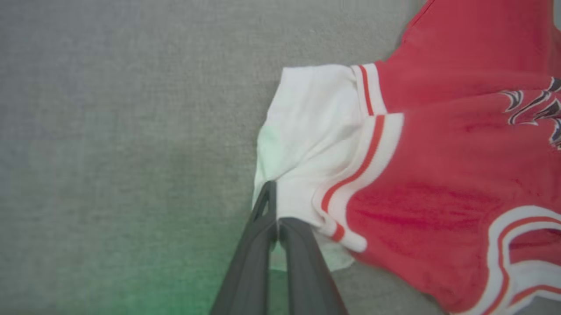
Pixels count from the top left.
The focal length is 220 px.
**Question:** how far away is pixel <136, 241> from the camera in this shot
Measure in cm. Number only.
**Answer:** 10.1

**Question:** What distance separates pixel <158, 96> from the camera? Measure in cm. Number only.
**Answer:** 13.7

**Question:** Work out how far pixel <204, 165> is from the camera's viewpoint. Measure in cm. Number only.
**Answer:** 12.0

